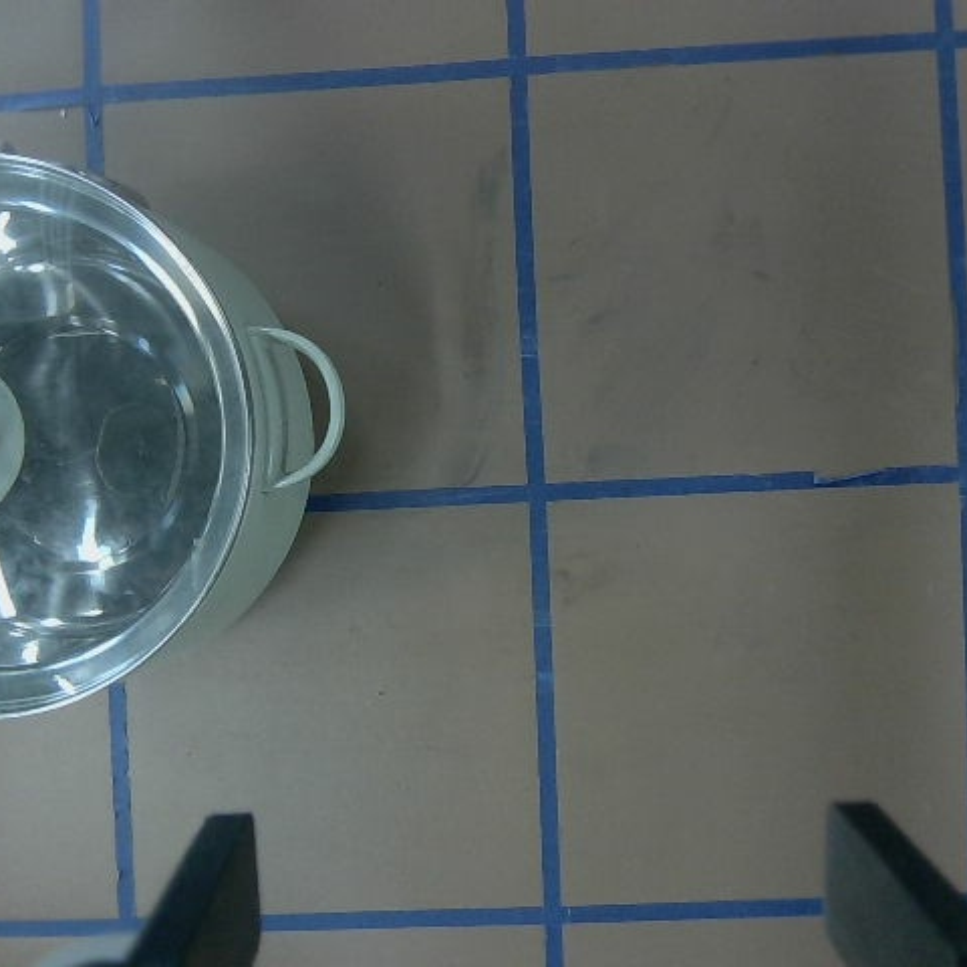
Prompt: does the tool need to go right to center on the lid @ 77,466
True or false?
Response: False

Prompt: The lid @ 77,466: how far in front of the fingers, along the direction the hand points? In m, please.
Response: 0.282 meters along the approach axis.

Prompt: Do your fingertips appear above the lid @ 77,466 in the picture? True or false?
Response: False.

